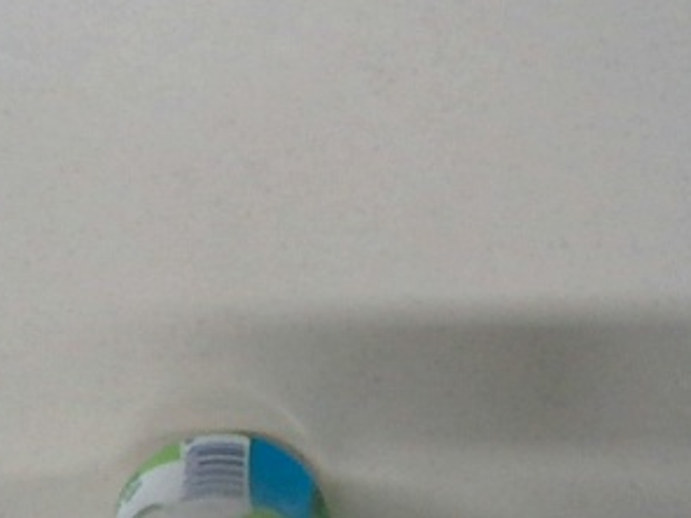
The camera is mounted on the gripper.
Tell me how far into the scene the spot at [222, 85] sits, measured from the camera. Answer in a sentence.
The estimated depth of the spot at [222, 85] from the camera is 20.4 cm.
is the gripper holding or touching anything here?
no, no gripper is visible
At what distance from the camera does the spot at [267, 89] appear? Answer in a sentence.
The spot at [267, 89] lies at roughly 20.5 cm from the camera.
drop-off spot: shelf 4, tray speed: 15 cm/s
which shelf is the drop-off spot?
shelf 4
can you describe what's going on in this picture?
it's a slightly blurry view of a plain, pale grey surface with a soft shadow across the right side. at the bottom edge, a rounded item with a blue, green and white label and a barcode is partly in view.
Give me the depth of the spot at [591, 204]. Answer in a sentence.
The estimated depth of the spot at [591, 204] from the camera is 20.8 cm.
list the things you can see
a rounded item with a barcode label, a pale surface
